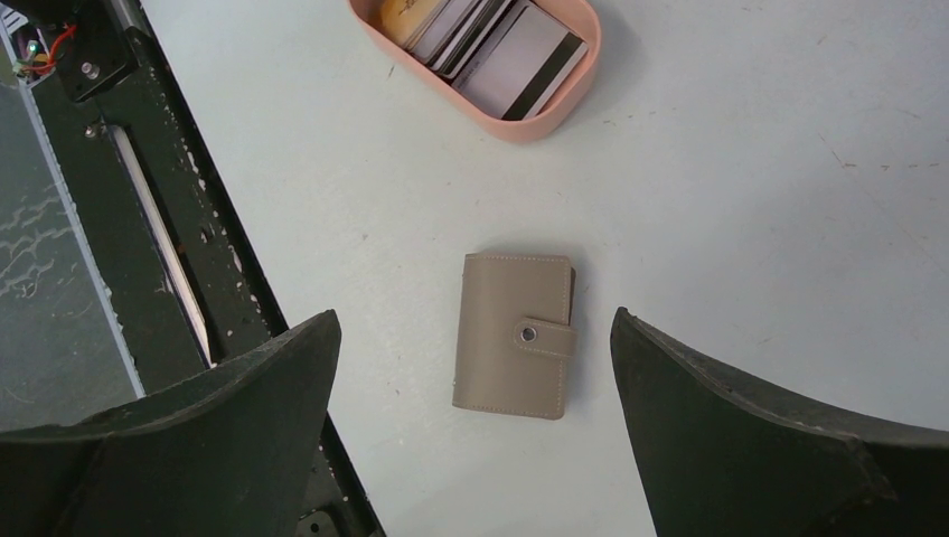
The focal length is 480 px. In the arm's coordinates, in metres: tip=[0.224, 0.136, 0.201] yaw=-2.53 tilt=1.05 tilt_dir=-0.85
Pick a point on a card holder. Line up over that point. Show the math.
Card holder: at (515, 336)
Spot straight below the gripper: (523, 331)
Error right in the picture ≈ -0.006 m
Error up in the picture ≈ -0.003 m
Picture right, in the arm's axes = (cos(yaw), sin(yaw)) = (cos(-2.53), sin(-2.53)) = (-0.819, -0.574)
Picture up, in the arm's axes = (-sin(yaw), cos(yaw)) = (0.574, -0.819)
Move = error right * picture right + error up * picture up = -0.006 * (-0.819, -0.574) + (-0.003) * (0.574, -0.819) = (0.003, 0.006) m
New position = tip + move = (0.224, 0.136) + (0.003, 0.006) = (0.227, 0.142) m
Length of the move = sqrt(0.003^2 + 0.006^2) = 0.007 m
Lined up before moving (within 0.02 m)? 0.007 < 0.02, so yes
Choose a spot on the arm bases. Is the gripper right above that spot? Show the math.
Arm bases: at (146, 224)
Spot straight below the gripper: (523, 331)
Error right in the picture ≈ -0.320 m
Error up in the picture ≈ 0.090 m
Picture right, in the arm's axes = (cos(yaw), sin(yaw)) = (cos(-2.53), sin(-2.53)) = (-0.819, -0.574)
Picture up, in the arm's axes = (-sin(yaw), cos(yaw)) = (0.574, -0.819)
Move = error right * picture right + error up * picture up = -0.320 * (-0.819, -0.574) + 0.090 * (0.574, -0.819) = (0.314, 0.110) m
New position = tip + move = (0.224, 0.136) + (0.314, 0.110) = (0.538, 0.246) m
Length of the move = sqrt(0.314^2 + 0.110^2) = 0.333 m
Lined up (within 0.02 m)? 0.333 >= 0.02, so no
